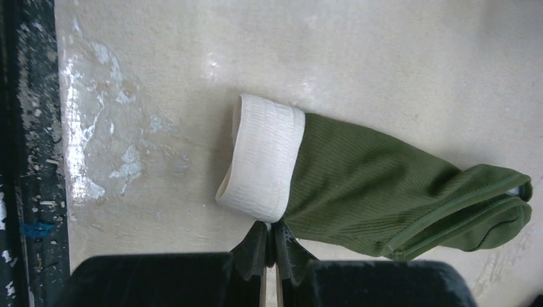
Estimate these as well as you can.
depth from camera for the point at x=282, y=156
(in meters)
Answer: About 0.131 meters from the camera.
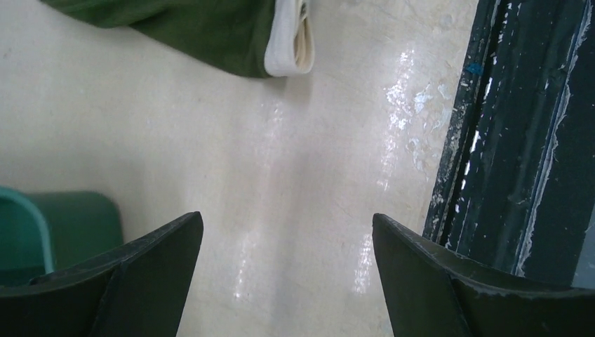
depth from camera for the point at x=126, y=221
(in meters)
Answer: About 0.242 meters from the camera.
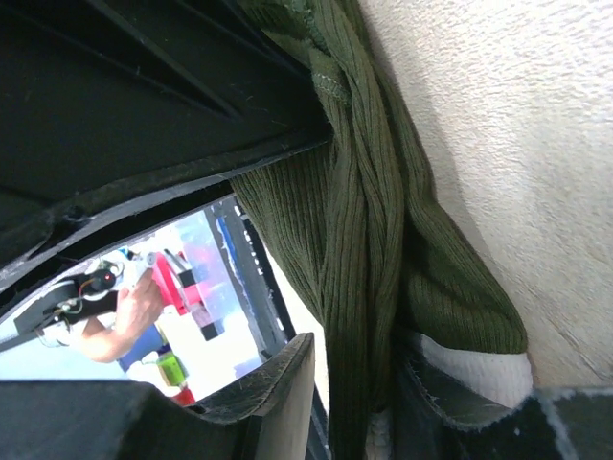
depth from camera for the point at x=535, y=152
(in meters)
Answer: About 0.071 meters from the camera.
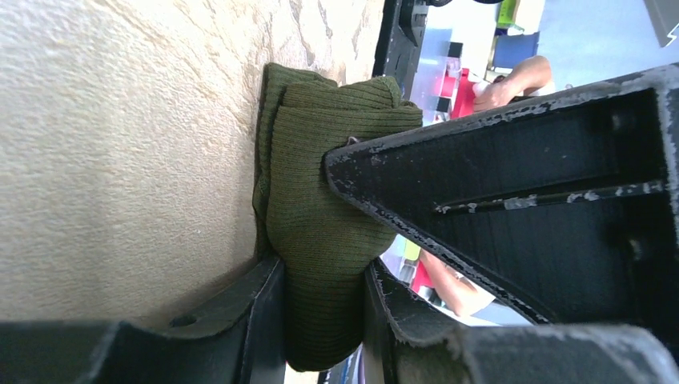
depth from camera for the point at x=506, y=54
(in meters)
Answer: About 2.193 meters from the camera.
